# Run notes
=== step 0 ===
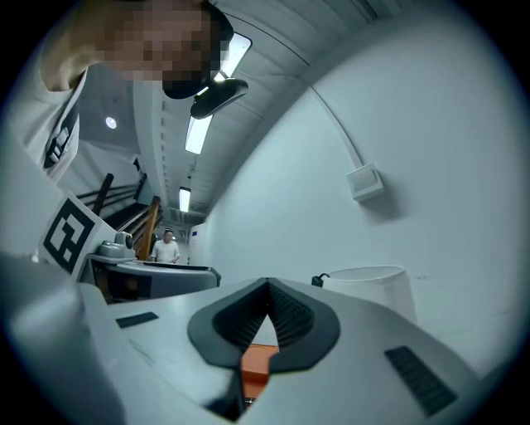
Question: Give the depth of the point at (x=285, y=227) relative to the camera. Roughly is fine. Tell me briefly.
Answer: Estimated at 58 cm.

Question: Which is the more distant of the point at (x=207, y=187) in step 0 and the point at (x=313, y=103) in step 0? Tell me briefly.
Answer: The point at (x=207, y=187) in step 0 sits farther back.

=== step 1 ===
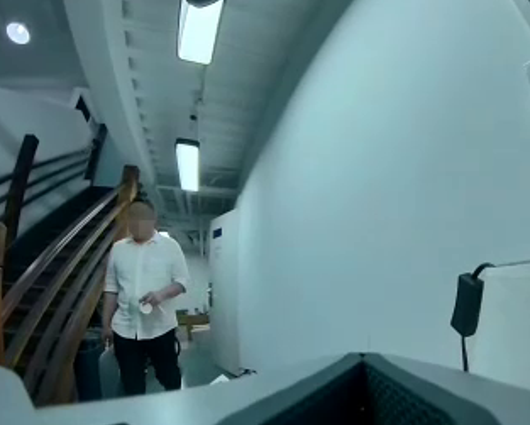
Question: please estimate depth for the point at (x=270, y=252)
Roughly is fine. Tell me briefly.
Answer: It's roughly 155 cm from the lens.

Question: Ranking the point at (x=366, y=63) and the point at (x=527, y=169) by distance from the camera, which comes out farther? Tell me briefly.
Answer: My answer is the point at (x=366, y=63).

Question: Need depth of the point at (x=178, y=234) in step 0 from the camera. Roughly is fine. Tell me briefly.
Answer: Estimated at 340 cm.

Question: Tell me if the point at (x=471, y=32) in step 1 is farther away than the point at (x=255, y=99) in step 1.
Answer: no

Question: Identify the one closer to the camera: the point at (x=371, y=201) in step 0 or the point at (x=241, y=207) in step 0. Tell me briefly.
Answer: The point at (x=371, y=201) in step 0, by the look of it.

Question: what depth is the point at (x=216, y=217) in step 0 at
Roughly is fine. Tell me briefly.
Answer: Estimated at 193 cm.

